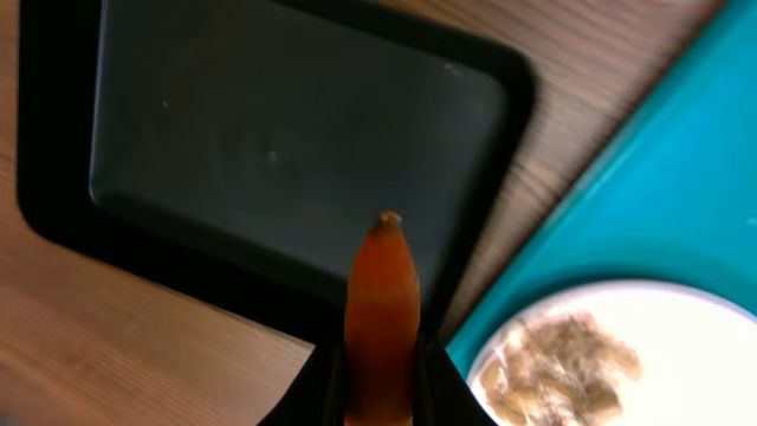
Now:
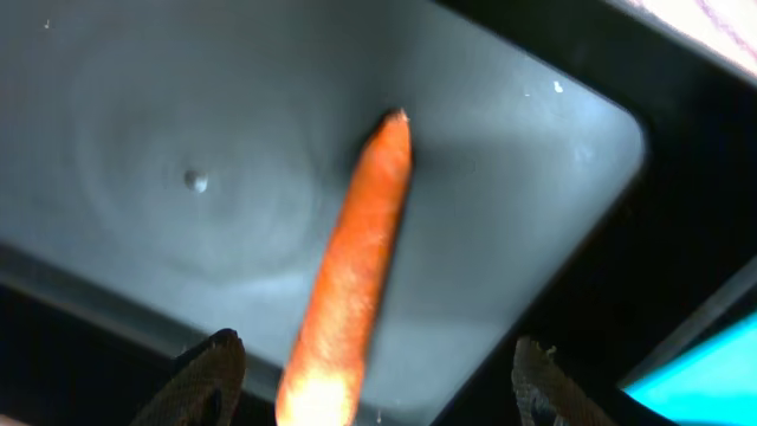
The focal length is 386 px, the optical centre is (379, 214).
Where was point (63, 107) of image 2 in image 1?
[200, 123]
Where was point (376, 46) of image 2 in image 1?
[356, 65]
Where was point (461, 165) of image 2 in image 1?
[410, 120]
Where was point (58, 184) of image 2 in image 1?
[196, 168]
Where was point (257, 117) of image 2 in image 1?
[300, 112]
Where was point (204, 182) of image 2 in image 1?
[274, 153]
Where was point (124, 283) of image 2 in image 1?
[230, 226]
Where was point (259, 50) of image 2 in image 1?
[299, 77]
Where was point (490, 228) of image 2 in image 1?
[433, 154]
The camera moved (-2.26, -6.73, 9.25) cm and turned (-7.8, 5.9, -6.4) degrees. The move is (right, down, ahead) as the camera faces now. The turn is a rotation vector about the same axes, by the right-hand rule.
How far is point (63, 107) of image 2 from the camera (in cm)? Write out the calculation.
Same point in image 1: (200, 123)
Lens distortion: small
Corrected for the turn = (200, 123) rotated by (7.8, -5.9, 6.4) degrees = (155, 34)
Shift in x = 155 - 63 = 92 px
Pixels from centre = 155 - 379 = -224 px
Depth = (focal length × move right - pixels from centre × move ahead) / shift = (386 × (-2.26) - (-224) × 9.25) / 92 = (-872.36 - (-2072)) / 92 = 1199.64 / 92 = 13.0 cm
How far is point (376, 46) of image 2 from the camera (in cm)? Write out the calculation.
Same point in image 1: (356, 65)
Lens distortion: small
Corrected for the turn = (356, 65) rotated by (7.8, -5.9, 6.4) degrees = (334, -5)
Shift in y = -5 - 46 = -51 px
Pixels from centre = -5 - 214 = -219 px
Depth = (focal length × move down - pixels from centre × move ahead) / shift = (386 × (-6.73) - (-219) × 9.25) / (-51) = (-2597.78 - (-2025.75)) / (-51) = -572.03 / (-51) = 11.2 cm
